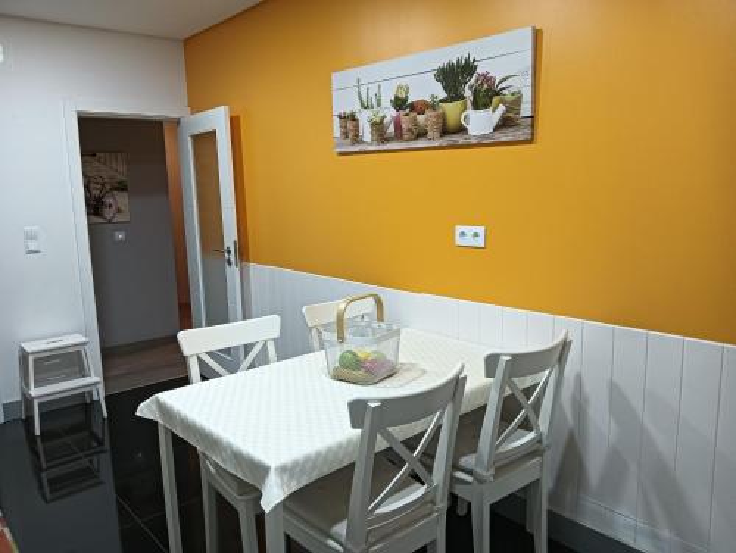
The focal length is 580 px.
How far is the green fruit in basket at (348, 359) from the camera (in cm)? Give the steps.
Edges: (337, 361), (361, 361)
Actual span ≈ 8.1 cm
Apparent span = 361 − 337 = 24 px
Depth = focal length × actual span / apparent span = 580 × 8.1 / 24 = 195.8 cm
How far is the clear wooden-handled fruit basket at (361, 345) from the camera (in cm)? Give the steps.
Edges: (362, 294), (362, 385)
Actual span ≈ 31.0 cm
Apparent span = 385 − 294 = 91 px
Depth = focal length × actual span / apparent span = 580 × 31.0 / 91 = 197.6 cm
